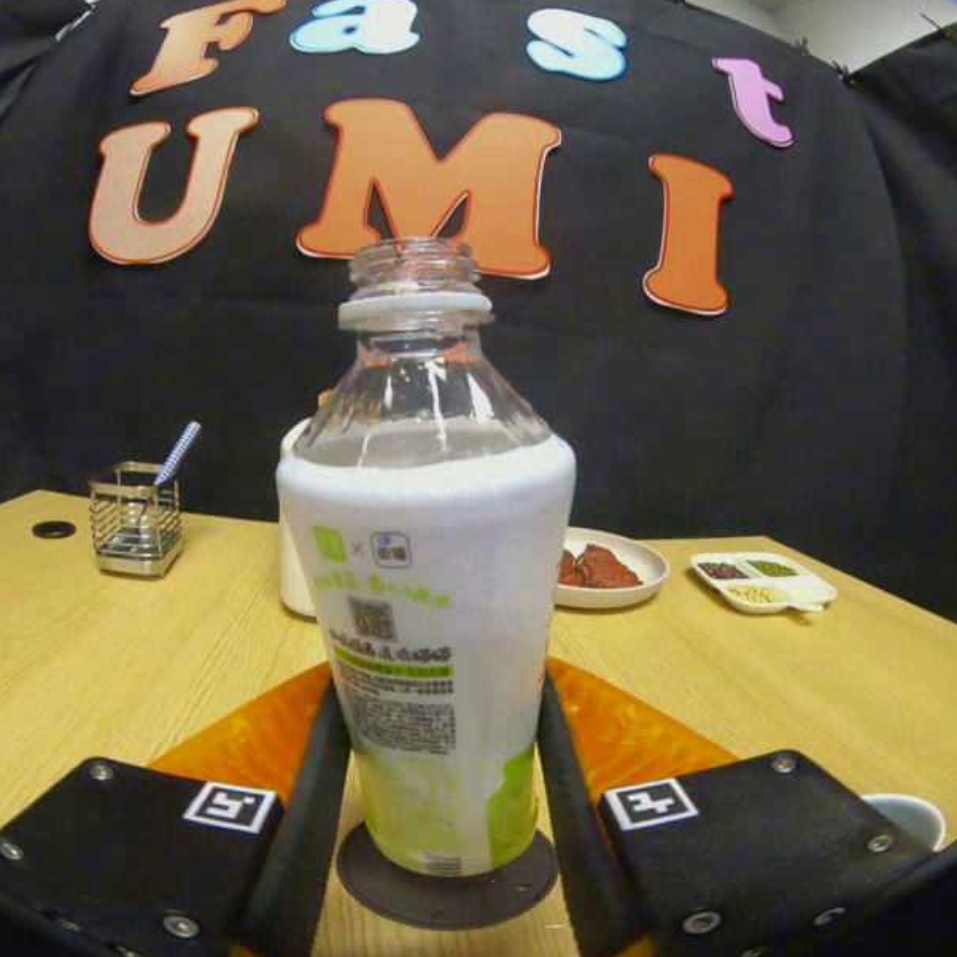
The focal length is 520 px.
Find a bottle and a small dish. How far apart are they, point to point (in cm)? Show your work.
Bottle: at (426, 469), depth ~ 8.4 cm
Small dish: at (576, 596), depth ~ 37.8 cm
Difference across the image ~ 16.7 cm
Depth difference = 37.8 - 8.4 = 29.4 cm
Total distance = sqrt(difference across the image**2 + depth difference**2) = sqrt(16.7**2 + 29.4**2) = 33.8 cm
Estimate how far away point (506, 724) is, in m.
0.10
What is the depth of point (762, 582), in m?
0.42
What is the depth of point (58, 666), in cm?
20.6
